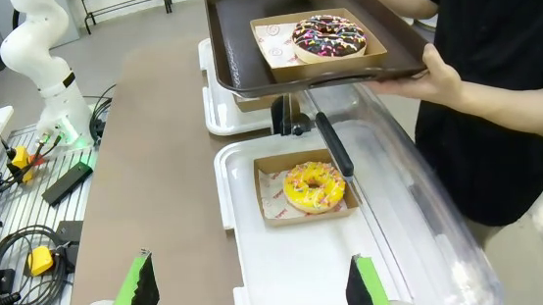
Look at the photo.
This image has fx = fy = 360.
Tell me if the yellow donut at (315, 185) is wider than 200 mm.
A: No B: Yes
A
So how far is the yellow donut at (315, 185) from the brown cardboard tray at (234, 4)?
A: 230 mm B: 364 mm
B
